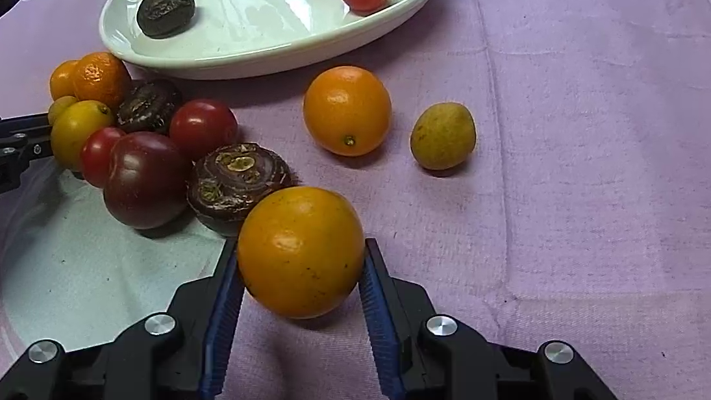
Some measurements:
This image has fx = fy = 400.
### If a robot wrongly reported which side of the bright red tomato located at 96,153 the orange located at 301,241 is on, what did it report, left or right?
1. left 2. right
1

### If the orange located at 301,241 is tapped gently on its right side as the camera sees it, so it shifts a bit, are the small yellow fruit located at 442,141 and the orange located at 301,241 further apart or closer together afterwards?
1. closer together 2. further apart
2

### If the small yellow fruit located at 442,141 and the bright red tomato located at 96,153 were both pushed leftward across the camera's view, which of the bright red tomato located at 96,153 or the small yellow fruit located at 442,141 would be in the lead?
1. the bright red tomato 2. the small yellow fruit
1

